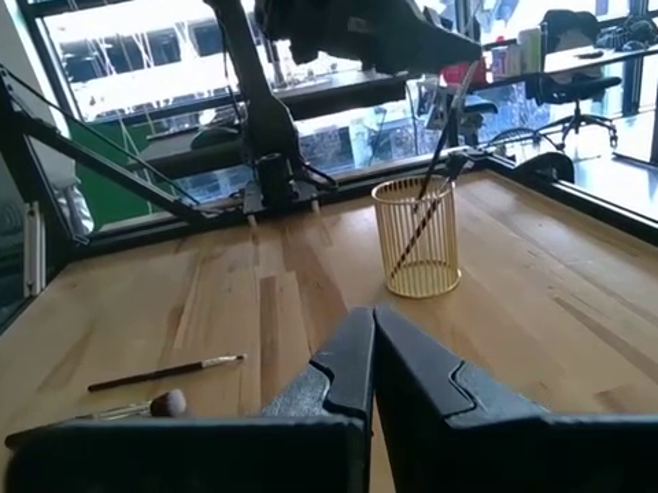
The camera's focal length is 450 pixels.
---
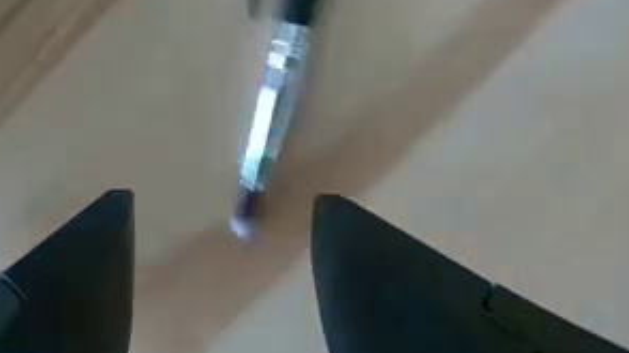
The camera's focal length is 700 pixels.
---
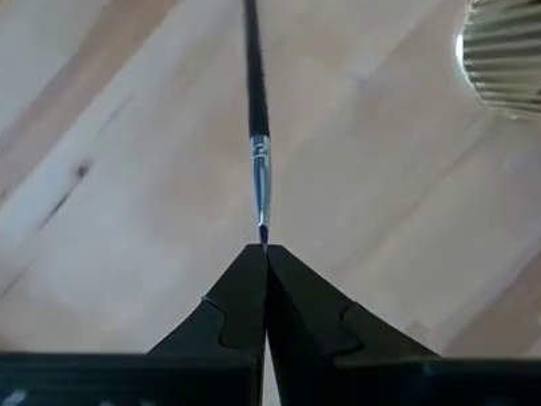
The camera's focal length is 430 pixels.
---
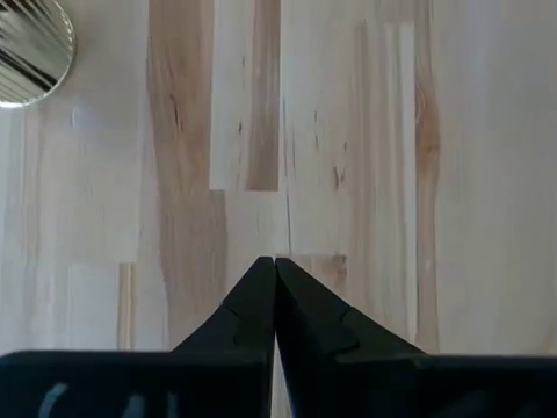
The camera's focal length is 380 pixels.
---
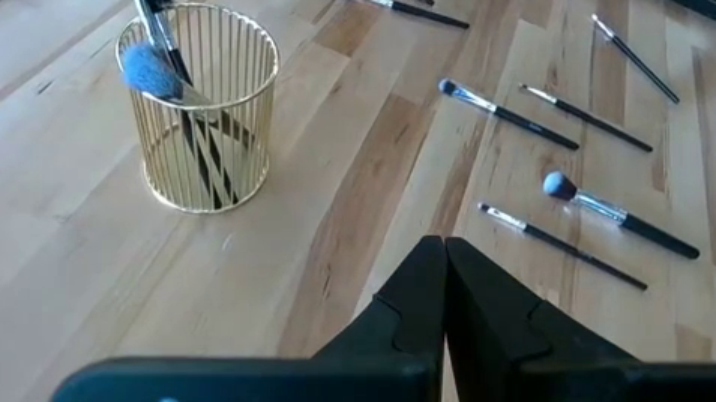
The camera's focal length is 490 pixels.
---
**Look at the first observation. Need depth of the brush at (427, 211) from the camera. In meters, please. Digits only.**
0.404

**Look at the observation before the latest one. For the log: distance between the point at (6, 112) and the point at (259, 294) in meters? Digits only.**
0.248

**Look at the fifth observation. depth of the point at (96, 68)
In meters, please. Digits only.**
0.372

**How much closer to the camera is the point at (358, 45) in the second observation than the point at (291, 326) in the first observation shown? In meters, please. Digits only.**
0.301

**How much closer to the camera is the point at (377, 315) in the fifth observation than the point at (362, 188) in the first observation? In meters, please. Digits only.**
0.695

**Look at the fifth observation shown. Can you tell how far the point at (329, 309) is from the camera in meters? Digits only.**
0.309

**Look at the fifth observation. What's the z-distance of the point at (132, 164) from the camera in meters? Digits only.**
0.336

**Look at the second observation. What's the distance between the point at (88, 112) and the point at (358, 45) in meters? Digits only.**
0.052

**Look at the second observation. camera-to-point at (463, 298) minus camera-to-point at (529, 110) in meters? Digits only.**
-0.063

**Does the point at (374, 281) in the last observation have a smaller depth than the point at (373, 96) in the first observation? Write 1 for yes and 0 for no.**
1

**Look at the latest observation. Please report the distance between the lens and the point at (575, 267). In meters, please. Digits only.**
0.360

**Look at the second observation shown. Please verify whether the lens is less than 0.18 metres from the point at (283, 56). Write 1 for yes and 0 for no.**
1

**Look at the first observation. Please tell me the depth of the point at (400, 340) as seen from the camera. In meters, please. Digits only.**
0.085

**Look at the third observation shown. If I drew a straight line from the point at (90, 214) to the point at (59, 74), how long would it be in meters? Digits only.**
0.069

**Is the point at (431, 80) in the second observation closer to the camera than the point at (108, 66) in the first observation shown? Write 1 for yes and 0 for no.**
1

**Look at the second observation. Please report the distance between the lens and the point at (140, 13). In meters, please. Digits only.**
0.122

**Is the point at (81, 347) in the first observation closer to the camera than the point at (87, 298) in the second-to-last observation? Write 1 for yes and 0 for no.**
0

